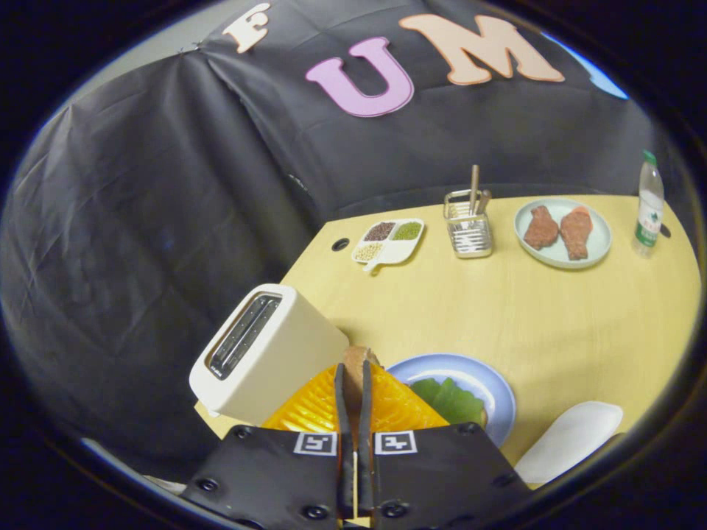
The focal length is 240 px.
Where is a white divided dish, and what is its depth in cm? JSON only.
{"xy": [395, 252], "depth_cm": 51.3}
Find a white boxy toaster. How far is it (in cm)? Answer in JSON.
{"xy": [277, 343], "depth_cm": 26.3}
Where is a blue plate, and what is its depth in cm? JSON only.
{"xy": [476, 377], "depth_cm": 24.7}
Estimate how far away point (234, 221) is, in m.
0.716
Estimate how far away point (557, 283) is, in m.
0.288
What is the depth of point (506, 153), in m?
0.480
